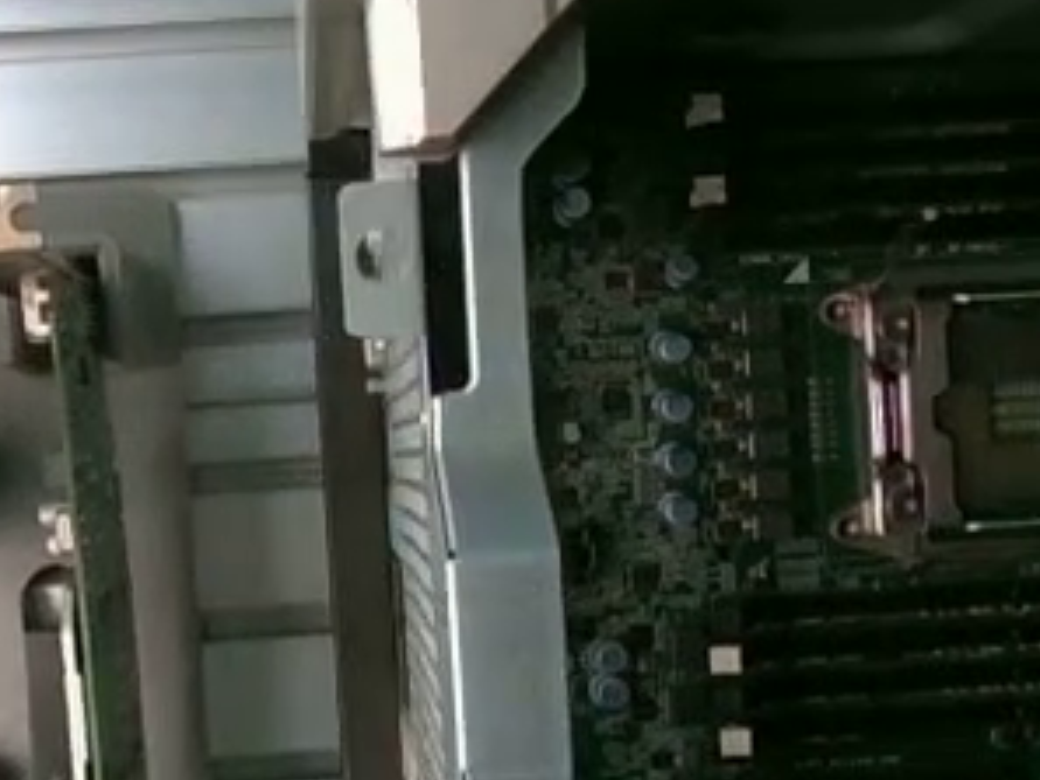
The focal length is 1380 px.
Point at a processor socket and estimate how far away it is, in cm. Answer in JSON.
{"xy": [1024, 390], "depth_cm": 35.5}
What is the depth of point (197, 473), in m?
0.373
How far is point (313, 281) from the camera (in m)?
0.358
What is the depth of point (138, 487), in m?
0.367
